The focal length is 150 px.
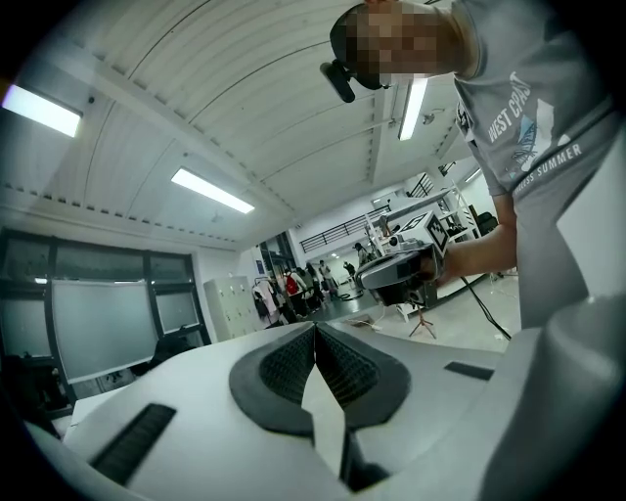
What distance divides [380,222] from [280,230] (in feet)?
7.988

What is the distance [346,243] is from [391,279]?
501.8 centimetres

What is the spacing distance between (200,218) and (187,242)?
61.3cm

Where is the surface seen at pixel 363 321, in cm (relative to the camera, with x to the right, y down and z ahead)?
(100.4, 144.5, 274.2)

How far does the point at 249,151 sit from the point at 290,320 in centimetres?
421.8

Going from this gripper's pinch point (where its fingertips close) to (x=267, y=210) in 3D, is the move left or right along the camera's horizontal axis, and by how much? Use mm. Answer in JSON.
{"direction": "left", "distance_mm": 998}

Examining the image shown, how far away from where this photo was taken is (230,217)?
272.7 centimetres

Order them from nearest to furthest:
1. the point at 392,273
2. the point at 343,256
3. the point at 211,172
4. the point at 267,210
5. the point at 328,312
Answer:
the point at 392,273
the point at 211,172
the point at 267,210
the point at 328,312
the point at 343,256

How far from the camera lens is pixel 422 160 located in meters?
2.697

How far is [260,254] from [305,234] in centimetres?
179.9

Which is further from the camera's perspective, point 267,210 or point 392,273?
point 267,210

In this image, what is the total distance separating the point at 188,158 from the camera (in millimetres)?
1216

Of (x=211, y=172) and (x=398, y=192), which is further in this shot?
(x=398, y=192)

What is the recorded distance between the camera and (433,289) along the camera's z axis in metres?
0.204

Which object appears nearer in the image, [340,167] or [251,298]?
[340,167]

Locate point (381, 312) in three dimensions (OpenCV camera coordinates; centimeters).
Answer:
(148.9, 136.6, 292.3)

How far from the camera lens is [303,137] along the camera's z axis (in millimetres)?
1617

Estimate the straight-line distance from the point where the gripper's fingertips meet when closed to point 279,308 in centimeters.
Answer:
461.2

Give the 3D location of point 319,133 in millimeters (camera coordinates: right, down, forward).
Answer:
(72, -1511, 1620)

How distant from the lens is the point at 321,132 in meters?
1.616

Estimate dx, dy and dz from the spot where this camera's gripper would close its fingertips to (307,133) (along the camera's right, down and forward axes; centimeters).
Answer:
(-8.5, -152.0, 146.2)

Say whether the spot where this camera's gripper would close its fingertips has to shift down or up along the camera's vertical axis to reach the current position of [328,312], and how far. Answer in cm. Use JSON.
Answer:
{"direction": "down", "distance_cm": 166.2}

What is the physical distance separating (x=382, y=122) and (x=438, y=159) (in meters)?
2.521

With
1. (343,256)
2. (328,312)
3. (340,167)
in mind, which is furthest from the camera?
(343,256)

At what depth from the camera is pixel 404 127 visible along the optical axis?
1.382 meters

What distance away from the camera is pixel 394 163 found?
2.723 m

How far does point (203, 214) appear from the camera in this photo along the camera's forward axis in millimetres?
2272
